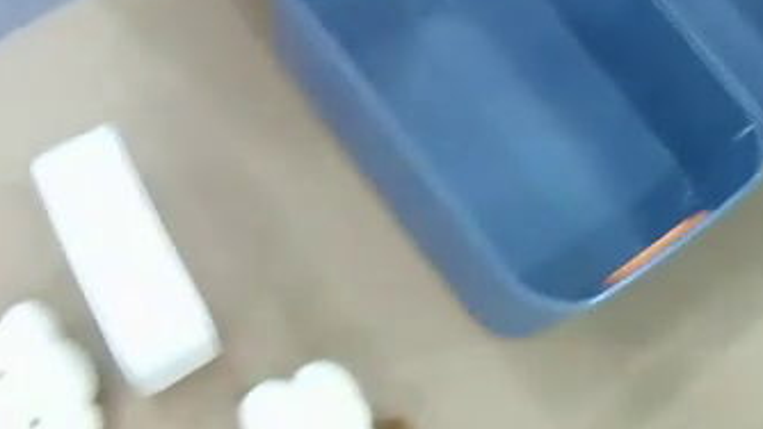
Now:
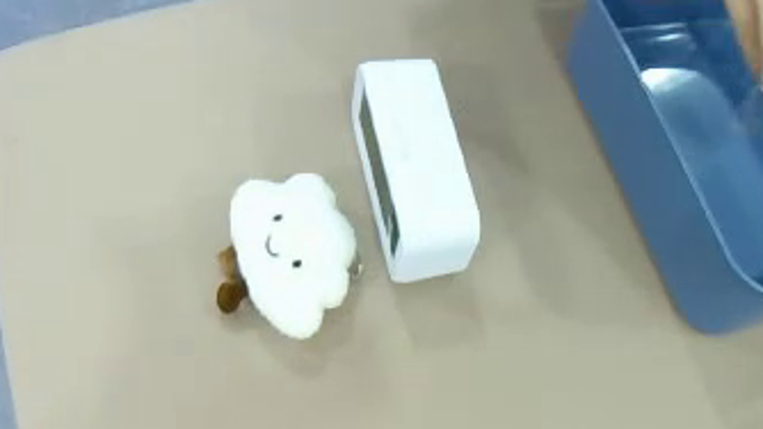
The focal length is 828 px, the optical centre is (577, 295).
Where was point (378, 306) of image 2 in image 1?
[141, 425]
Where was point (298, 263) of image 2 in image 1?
[35, 421]
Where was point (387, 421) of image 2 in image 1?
out of view
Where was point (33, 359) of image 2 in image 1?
out of view
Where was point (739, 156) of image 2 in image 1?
[512, 105]
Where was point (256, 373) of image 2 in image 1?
out of view
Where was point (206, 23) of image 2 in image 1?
out of view
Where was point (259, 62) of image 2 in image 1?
out of view
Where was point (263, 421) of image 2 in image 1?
out of view
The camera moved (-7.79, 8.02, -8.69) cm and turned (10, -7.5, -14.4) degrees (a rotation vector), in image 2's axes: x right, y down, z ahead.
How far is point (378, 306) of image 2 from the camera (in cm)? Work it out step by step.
In image 1: (141, 425)
Lens distortion: too large to triangulate
Depth by eye ≈ 50.7 cm
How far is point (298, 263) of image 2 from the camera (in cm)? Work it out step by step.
In image 1: (35, 421)
Lens distortion: too large to triangulate
Depth by eye ≈ 45.5 cm
